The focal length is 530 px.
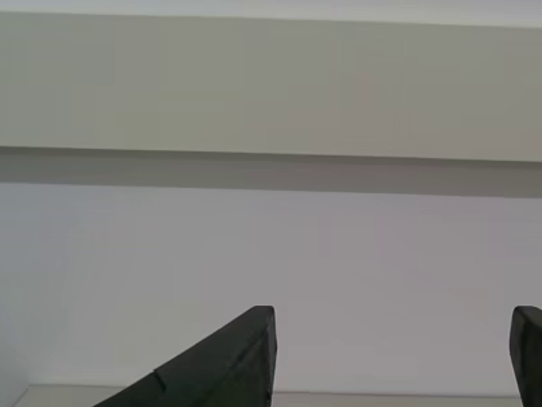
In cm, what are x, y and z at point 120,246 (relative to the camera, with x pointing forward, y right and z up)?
(61.7, -16.4, -4.9)

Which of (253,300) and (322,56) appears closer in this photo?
(322,56)

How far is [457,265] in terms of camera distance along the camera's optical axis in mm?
593

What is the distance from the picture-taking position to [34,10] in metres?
0.52

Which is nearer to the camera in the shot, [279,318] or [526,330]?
[526,330]

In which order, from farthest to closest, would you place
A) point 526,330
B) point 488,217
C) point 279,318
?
1. point 279,318
2. point 488,217
3. point 526,330

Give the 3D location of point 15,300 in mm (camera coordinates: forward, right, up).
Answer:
(647, -291, -113)

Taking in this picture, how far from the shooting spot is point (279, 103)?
511 millimetres

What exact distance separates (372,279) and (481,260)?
0.423 ft

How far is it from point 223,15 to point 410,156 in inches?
8.49

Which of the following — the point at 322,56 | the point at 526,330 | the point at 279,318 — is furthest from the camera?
the point at 279,318

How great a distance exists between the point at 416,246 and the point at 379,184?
0.09 meters

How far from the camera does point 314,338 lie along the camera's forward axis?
633 millimetres

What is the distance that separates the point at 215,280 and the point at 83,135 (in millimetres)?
207

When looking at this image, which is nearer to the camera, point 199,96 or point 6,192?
point 199,96

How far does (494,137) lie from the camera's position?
0.51 meters

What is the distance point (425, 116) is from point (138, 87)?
0.27 meters

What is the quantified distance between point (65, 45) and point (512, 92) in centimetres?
41.1

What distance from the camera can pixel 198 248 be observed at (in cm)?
61.0

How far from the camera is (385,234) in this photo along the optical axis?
1.932ft

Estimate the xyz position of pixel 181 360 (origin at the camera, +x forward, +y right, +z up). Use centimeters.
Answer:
(8.0, -1.3, -2.3)

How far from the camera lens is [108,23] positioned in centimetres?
50.1

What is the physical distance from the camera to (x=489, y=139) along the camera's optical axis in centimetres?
50.7
